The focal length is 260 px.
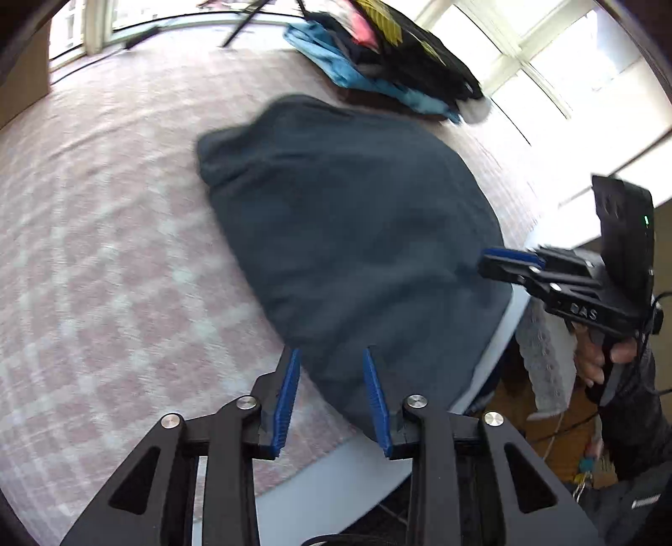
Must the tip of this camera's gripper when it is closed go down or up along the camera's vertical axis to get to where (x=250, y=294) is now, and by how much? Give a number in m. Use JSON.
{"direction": "up", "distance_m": 0.028}

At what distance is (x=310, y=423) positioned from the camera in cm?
15.8

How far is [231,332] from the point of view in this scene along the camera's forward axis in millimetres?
158

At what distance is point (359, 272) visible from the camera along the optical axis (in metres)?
0.18

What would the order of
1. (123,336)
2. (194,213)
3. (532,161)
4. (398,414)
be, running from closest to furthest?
(398,414) → (123,336) → (194,213) → (532,161)

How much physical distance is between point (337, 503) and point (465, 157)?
56.2 centimetres

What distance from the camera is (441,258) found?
20.8cm

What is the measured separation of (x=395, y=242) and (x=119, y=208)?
0.22 m

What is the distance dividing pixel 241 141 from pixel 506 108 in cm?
152.8

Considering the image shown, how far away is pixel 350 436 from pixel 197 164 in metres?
0.25

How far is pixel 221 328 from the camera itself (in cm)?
15.6

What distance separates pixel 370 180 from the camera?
0.20m

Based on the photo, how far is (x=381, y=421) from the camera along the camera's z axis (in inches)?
2.71

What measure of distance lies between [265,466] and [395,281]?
0.16m

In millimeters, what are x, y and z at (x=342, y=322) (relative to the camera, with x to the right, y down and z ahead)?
(8, 25, 166)

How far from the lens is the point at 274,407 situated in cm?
7.4

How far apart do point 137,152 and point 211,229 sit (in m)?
0.12

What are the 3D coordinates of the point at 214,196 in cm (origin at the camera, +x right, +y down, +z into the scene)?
(-8.3, -6.3, 16.5)

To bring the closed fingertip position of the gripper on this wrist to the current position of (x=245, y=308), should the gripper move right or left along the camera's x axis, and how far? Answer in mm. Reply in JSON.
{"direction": "left", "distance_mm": 57}

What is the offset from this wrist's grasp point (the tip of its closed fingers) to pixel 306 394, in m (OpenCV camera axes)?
(-0.016, 0.040, 0.033)

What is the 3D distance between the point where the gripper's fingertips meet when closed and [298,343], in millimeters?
38

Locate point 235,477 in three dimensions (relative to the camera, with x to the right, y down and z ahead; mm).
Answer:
(-22, 46, 45)

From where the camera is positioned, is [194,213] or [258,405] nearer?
[258,405]

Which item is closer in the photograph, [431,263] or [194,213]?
[194,213]

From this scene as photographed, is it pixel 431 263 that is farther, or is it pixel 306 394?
pixel 431 263

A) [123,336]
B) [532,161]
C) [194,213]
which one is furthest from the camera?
[532,161]

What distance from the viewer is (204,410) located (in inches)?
5.27
